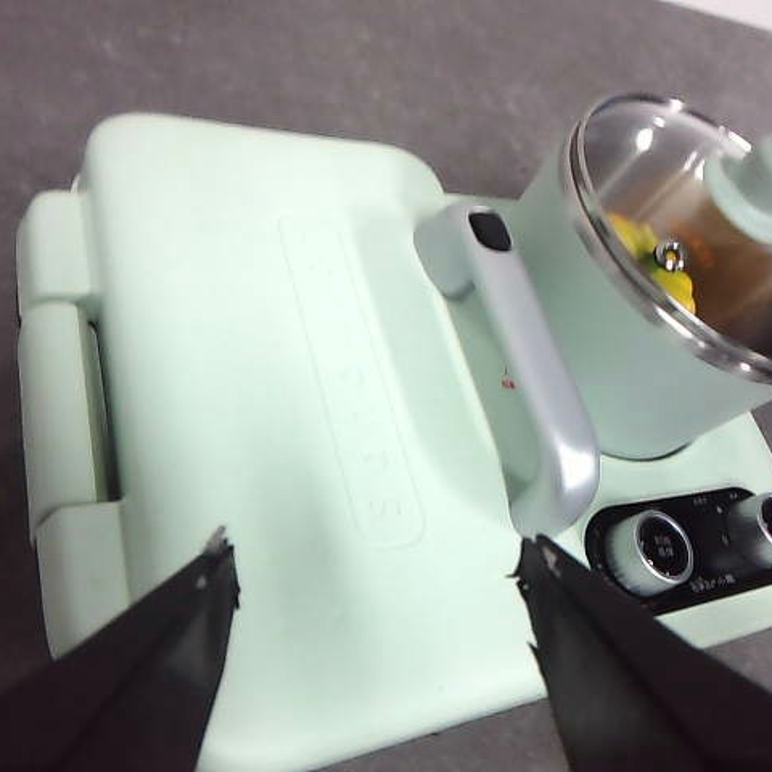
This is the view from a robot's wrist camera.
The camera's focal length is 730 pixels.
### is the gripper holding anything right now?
No, the jaws are open and don't appear to be holding anything.

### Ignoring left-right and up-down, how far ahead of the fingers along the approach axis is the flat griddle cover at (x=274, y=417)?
4.7 in

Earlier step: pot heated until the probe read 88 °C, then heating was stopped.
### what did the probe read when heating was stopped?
88 °C

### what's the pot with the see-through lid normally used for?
It's normally used for cooking or heating food such as soup.

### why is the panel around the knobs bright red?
The panel around the knobs is black, not red.

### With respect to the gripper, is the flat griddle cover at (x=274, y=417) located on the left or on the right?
left

